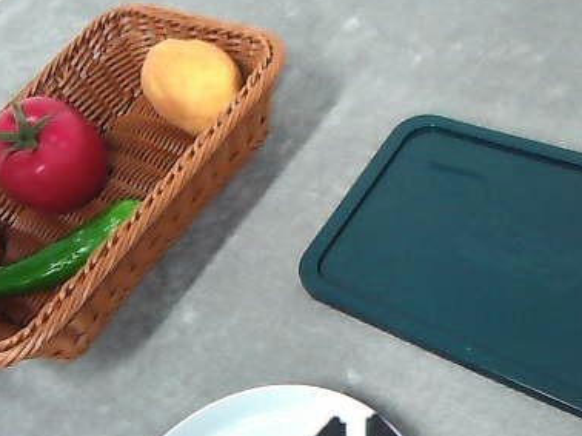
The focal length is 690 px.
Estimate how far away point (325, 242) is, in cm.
45.3
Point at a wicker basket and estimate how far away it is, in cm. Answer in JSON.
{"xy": [211, 151], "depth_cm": 45.4}
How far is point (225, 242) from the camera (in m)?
0.48
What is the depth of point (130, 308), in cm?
47.1
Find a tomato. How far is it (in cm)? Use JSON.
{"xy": [45, 154], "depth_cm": 48.8}
